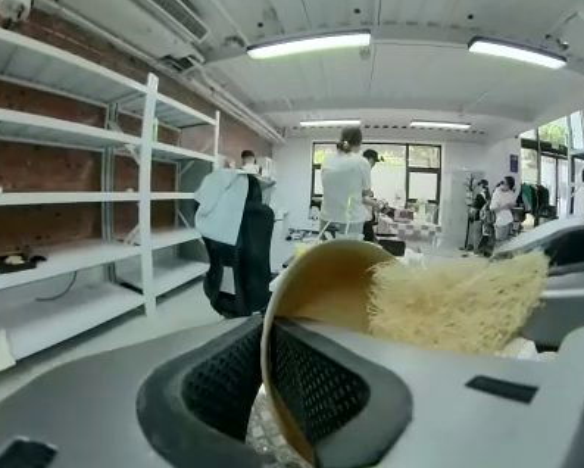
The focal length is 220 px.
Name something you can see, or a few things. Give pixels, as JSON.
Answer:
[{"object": "tilted bowl", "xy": [330, 281]}]

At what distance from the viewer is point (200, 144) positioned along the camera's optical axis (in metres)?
2.94

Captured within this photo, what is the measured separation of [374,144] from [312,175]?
172.8 centimetres

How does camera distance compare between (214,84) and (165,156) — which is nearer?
(165,156)

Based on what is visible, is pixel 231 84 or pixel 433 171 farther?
pixel 433 171

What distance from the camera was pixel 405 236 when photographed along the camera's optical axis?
246.7cm

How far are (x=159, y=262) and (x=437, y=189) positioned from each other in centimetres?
600.4

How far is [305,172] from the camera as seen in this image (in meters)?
5.42

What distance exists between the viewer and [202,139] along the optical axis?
2.94 meters

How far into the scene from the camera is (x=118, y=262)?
1.81 metres

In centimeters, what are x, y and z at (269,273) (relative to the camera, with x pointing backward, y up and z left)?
(-127.0, -22.6, 12.5)

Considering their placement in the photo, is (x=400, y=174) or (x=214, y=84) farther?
(x=400, y=174)

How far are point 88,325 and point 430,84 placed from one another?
16.155 feet

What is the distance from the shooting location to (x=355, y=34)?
4.881 feet

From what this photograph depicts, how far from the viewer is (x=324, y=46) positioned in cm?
167.8

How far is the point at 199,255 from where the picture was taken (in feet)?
8.54

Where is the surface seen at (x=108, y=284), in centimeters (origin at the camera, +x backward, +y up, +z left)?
(-161.4, -50.7, 164.0)

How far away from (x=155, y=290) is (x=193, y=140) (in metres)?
2.12
